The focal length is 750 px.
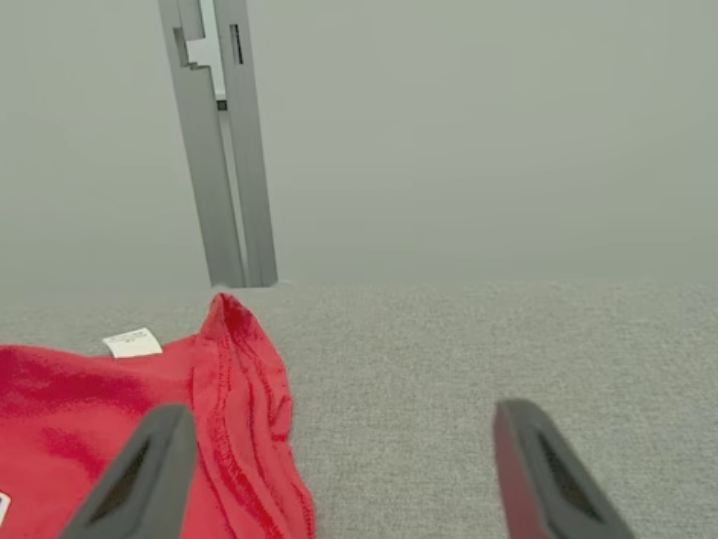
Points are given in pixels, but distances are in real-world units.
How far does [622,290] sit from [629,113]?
12.39 inches

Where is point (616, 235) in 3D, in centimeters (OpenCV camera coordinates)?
(25.2, -3.1, 76.2)

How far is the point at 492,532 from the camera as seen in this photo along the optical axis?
0.264 m

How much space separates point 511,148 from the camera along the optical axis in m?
0.738

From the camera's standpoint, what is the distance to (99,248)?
812 mm

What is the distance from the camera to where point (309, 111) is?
74.1cm

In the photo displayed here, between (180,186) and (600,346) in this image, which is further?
(180,186)

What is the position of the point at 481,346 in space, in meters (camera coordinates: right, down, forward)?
(0.063, 0.040, 0.393)

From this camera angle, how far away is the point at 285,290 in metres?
0.486

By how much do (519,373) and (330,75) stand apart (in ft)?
1.452

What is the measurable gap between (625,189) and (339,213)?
0.275 meters

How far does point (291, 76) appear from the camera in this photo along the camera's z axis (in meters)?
0.731

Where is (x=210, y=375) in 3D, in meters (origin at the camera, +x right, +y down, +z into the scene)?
(-0.068, 0.049, 0.341)

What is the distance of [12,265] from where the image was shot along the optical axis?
0.826 m

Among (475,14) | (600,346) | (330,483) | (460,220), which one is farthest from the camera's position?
(460,220)

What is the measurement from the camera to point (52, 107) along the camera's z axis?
2.483 ft

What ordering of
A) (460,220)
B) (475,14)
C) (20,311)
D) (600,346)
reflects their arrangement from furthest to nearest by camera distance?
(460,220) → (475,14) → (20,311) → (600,346)

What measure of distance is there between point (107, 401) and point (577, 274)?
56.9cm

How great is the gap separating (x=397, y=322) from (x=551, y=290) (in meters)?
0.101

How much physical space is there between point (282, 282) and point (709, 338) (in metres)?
0.497

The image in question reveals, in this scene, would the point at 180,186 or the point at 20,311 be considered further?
the point at 180,186

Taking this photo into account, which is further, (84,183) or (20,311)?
(84,183)

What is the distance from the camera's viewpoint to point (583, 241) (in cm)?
76.7
